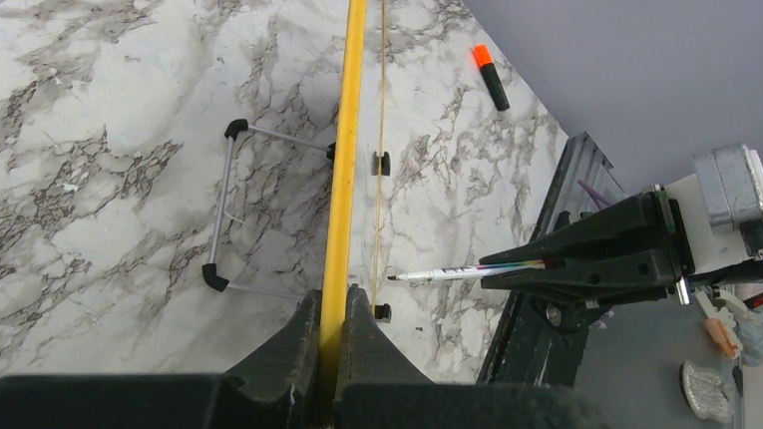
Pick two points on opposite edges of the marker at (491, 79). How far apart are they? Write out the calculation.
Actual span ≈ 10.9 cm
Edges: (477, 45), (504, 110)
Span in pixels = √((504 - 477)² + (110 - 45)²) = 70 px
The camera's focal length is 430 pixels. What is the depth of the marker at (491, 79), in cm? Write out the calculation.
Depth = focal length × actual span / span in pixels = 430 × 10.9 / 70 = 67.0 cm
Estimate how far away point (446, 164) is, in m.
0.551
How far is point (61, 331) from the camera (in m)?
0.280
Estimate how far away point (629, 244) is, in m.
0.290
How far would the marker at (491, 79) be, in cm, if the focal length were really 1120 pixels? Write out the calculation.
Depth = focal length × actual span / span in pixels = 1120 × 10.9 / 70 = 174.4 cm
